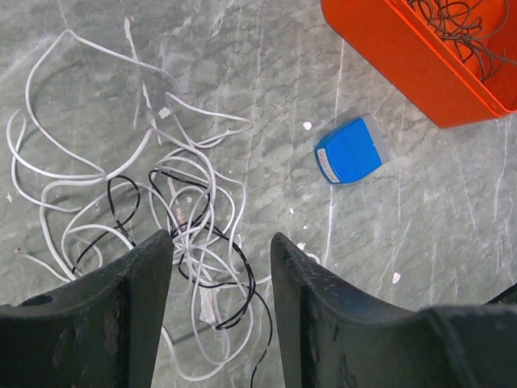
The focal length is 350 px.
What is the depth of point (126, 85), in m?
0.222
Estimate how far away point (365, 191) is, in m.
0.298
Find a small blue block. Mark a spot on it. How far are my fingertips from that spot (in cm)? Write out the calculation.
Where the fingertips would meet: at (220, 237), depth ~ 14.9 cm
Small blue block: at (350, 151), depth ~ 26.6 cm
Forward = object depth - fingertip depth = 26.6 - 14.9 = 11.7 cm
Right of the fingertips ~ 9.4 cm
Down from the fingertips ~ -5.2 cm
Straight-line distance = sqrt(forward**2 + right**2 + down**2) = sqrt(11.7**2 + 9.4**2 + (-5.2)**2) = 15.9 cm
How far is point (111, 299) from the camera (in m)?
0.077
